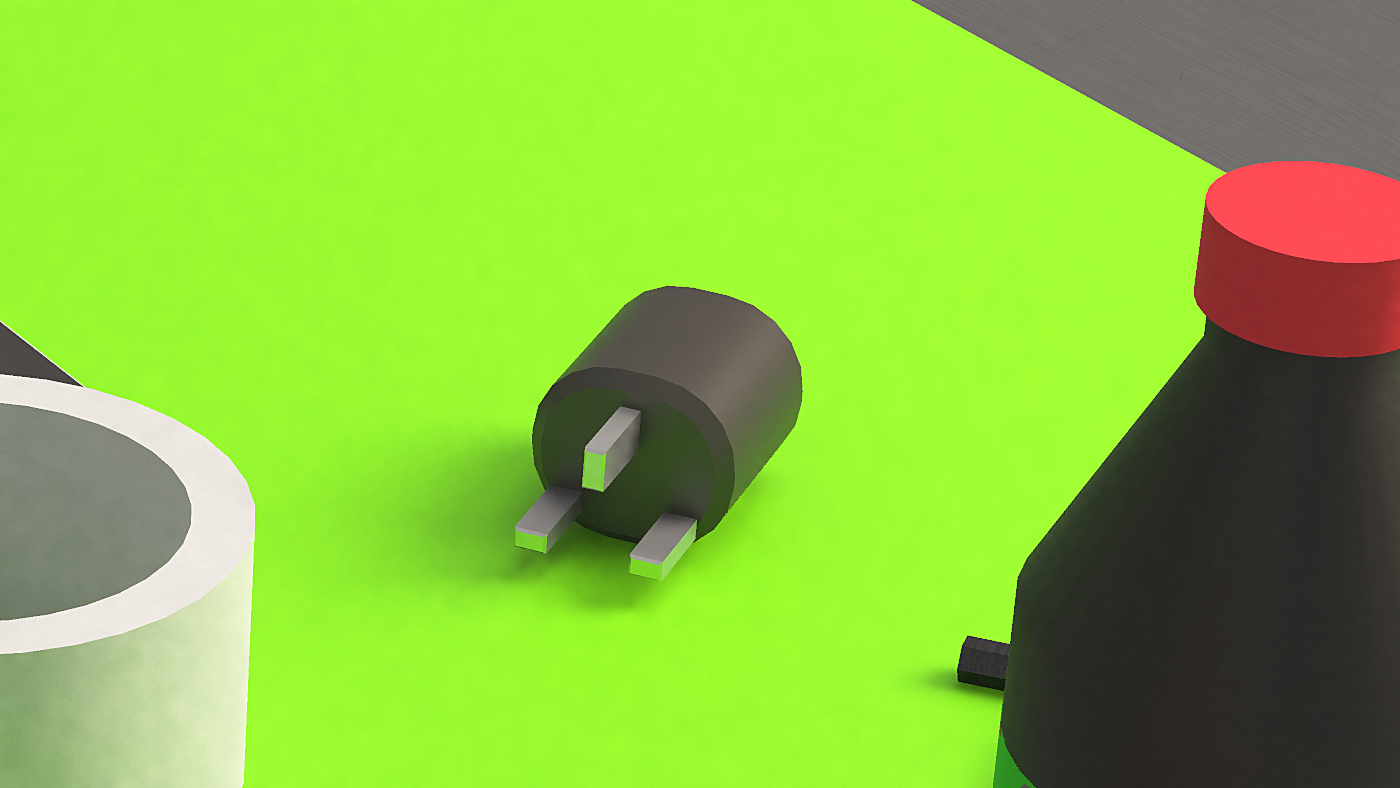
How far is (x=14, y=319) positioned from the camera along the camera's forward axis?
1.068m

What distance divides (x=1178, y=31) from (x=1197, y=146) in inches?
6.72

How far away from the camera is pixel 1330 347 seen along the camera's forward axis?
686 millimetres

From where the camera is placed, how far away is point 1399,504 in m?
0.695

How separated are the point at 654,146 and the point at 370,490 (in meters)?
0.170

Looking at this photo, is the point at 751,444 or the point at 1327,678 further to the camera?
the point at 751,444

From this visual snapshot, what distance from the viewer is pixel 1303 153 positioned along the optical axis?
322.9 centimetres

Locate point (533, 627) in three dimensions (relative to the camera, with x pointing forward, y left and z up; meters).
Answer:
(0.975, 0.029, -0.041)

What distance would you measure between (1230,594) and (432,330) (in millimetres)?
405

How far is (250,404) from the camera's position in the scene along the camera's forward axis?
104.3cm

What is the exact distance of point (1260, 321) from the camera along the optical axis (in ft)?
2.252

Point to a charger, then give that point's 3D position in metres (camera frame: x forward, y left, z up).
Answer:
(662, 424), at (0.990, 0.007, -0.005)

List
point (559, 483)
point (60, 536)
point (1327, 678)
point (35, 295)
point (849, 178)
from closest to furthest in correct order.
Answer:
point (1327, 678), point (60, 536), point (559, 483), point (35, 295), point (849, 178)

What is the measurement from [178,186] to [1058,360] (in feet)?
0.607

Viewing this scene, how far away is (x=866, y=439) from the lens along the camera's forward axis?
1.050m

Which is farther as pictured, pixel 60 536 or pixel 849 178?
pixel 849 178

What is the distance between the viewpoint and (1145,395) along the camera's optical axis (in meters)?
1.075

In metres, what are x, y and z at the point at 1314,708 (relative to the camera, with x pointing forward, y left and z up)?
(0.691, -0.077, -0.039)
